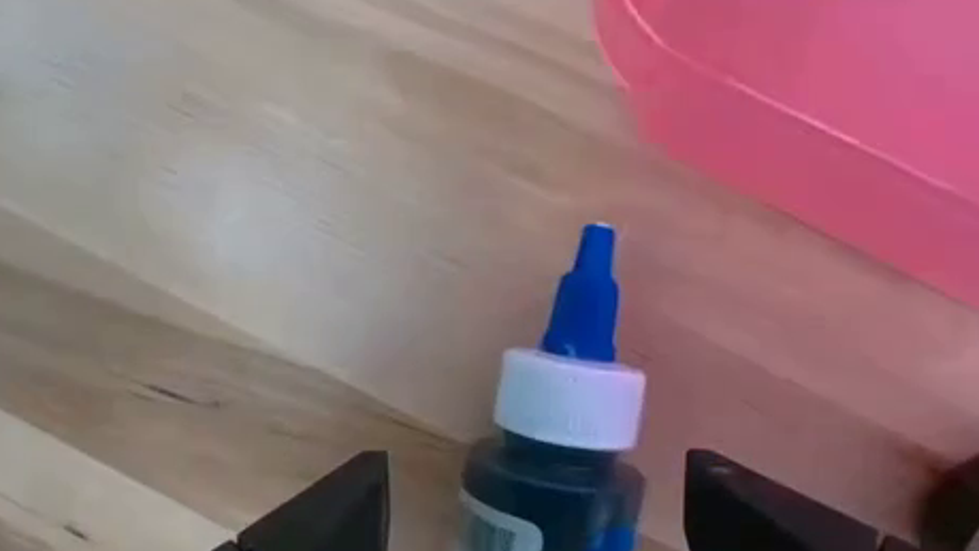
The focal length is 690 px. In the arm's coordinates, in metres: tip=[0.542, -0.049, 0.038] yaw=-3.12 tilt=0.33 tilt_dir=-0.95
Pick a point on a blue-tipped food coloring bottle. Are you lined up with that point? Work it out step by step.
Blue-tipped food coloring bottle: at (551, 509)
Spot straight below the gripper: (553, 454)
Offset right in the picture: about 0.000 m
Offset up in the picture: about -0.009 m
Picture right, in the arm's axes = (cos(yaw), sin(yaw)) = (cos(-3.12), sin(-3.12)) = (-1.000, -0.022)
Picture up, in the arm's axes = (-sin(yaw), cos(yaw)) = (0.022, -1.000)
Move = offset right * picture right + offset up * picture up = 0.000 * (-1.000, -0.022) + (-0.009) * (0.022, -1.000) = (0.000, 0.009) m
Target = tip + move = (0.542, -0.049) + (0.000, 0.009) = (0.542, -0.040) m
Length of the move = sqrt(0.000^2 + 0.009^2) = 0.009 m
Lined up (within 0.02 m)? 0.009 < 0.02, so yes
